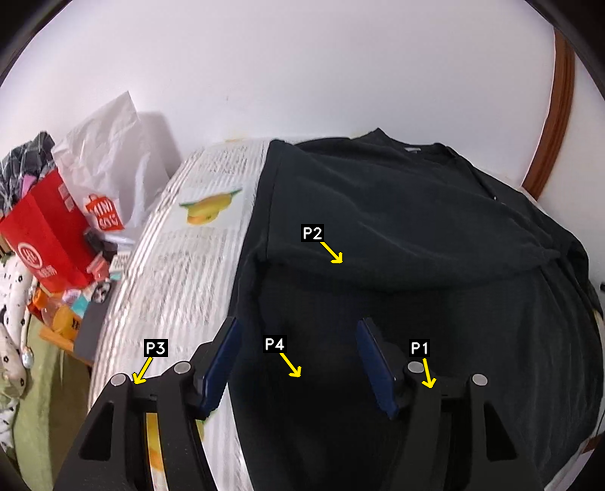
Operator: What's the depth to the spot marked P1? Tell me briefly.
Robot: About 6.1 centimeters.
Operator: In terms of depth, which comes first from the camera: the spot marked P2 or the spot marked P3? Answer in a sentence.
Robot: The closer one is the spot marked P3.
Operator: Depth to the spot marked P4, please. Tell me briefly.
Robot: 14.5 centimeters or so.
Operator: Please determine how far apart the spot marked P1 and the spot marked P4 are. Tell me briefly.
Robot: About 10.1 centimeters, straight-line.
